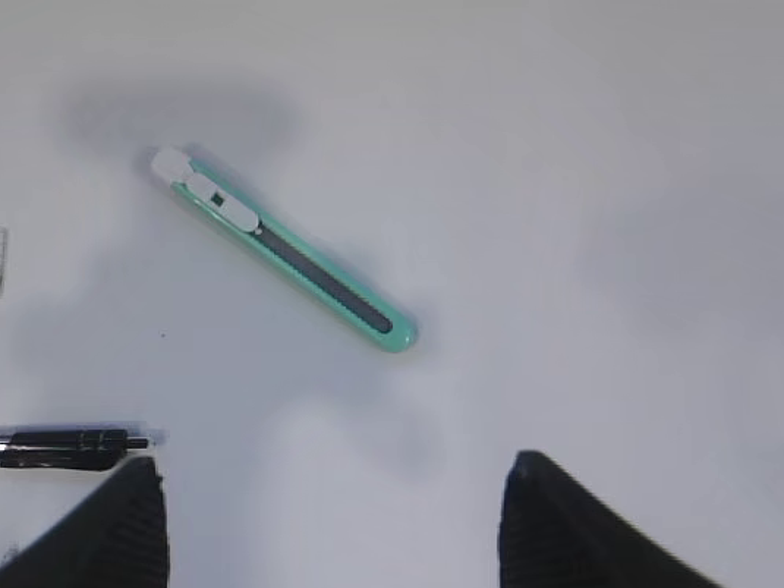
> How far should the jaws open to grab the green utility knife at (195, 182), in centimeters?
It measures about 1.5 centimeters.
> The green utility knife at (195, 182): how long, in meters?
0.129 meters or so.
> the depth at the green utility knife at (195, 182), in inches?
11.4 inches, roughly.
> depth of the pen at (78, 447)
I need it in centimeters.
It's roughly 28.0 centimeters from the lens.
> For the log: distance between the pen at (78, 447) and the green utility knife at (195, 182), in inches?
approx 4.5 inches
